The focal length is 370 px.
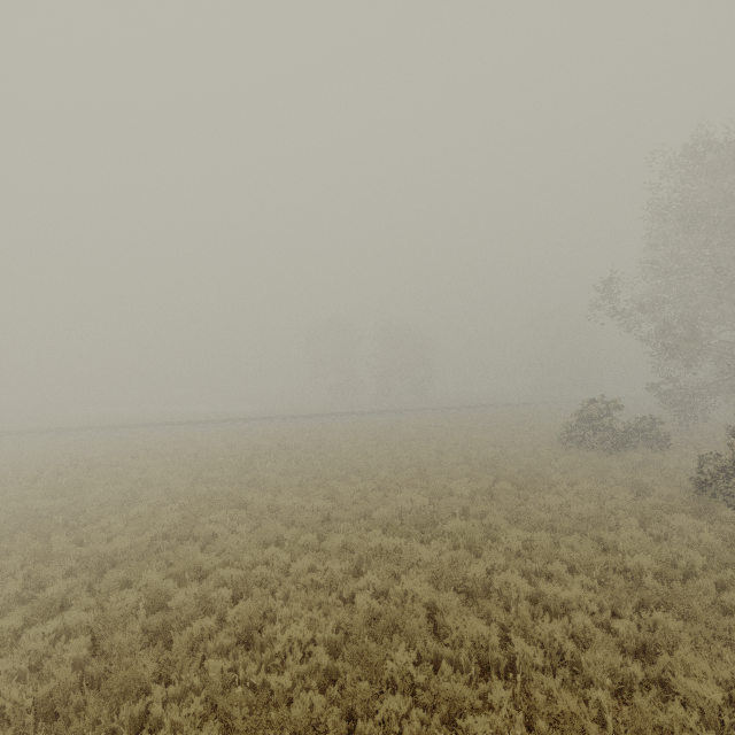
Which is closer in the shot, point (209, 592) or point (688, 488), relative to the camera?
point (209, 592)

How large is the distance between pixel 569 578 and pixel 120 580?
9.60 m

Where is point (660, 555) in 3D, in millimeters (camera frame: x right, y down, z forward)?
(6593, 4219, 8258)

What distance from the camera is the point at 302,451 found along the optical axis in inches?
819

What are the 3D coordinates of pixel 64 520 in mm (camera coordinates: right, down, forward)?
(-9437, 4781, 11461)

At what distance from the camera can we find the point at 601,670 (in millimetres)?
5309

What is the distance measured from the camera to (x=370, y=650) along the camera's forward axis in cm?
538

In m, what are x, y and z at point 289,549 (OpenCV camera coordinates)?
(-1.93, 4.54, 9.17)

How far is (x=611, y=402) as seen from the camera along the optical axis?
20.0 metres

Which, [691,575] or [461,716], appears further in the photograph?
[691,575]

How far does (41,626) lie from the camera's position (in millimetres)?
6270

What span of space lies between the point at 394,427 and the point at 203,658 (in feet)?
77.5

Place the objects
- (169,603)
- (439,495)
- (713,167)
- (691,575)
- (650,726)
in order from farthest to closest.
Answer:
(713,167) → (439,495) → (691,575) → (169,603) → (650,726)

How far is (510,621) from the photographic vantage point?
242 inches

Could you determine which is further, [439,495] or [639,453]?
[639,453]

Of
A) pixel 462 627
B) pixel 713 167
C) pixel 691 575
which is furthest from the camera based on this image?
pixel 713 167

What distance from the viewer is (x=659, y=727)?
14.4 ft

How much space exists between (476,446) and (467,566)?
12.8 meters

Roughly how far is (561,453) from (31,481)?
23.4 m

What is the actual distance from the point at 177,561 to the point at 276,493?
5.36 meters
